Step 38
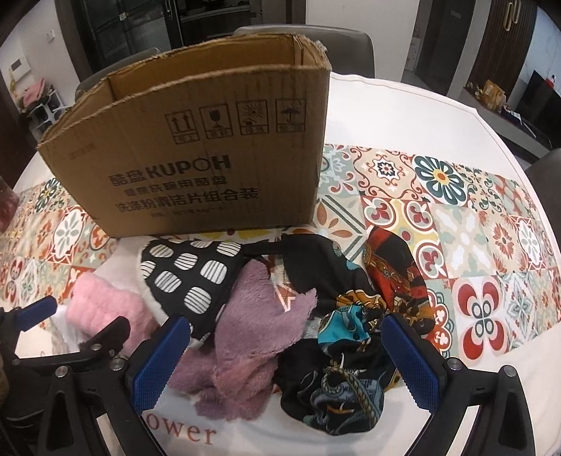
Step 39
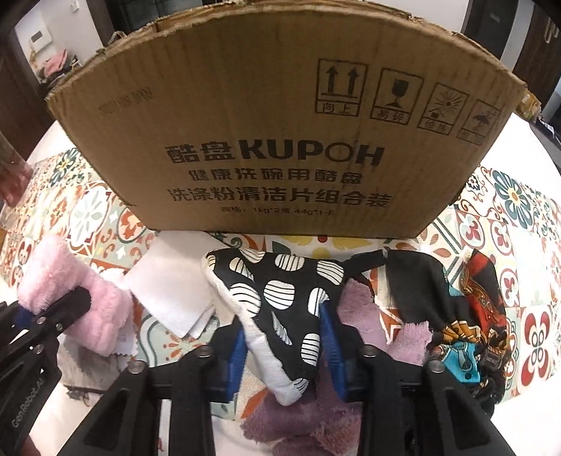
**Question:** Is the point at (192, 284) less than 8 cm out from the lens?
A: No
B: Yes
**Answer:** A

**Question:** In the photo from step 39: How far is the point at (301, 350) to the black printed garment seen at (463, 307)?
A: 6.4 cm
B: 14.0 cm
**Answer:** B

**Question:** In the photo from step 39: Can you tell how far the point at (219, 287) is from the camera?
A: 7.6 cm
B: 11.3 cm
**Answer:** B

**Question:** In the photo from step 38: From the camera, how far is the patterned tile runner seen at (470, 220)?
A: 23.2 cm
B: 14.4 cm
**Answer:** A

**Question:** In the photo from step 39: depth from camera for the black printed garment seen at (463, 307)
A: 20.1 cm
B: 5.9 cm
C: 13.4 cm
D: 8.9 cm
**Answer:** C

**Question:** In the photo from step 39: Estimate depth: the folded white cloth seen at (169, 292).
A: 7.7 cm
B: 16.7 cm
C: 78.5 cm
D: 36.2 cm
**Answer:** B

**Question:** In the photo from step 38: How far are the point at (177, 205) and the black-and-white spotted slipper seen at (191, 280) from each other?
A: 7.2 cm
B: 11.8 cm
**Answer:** A

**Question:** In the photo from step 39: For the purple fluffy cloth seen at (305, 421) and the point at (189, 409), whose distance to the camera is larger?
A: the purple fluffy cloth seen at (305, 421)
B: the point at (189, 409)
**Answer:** A

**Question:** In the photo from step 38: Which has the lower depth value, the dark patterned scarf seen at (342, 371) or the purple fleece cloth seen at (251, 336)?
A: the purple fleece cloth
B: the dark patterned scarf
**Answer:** B

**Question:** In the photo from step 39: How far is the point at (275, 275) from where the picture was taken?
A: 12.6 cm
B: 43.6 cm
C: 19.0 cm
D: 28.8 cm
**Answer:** A

